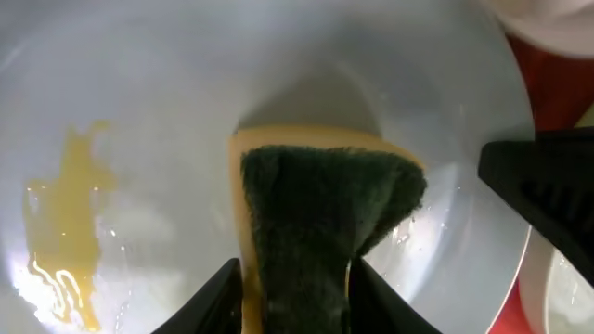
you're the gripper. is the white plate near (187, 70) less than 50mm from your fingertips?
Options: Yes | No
No
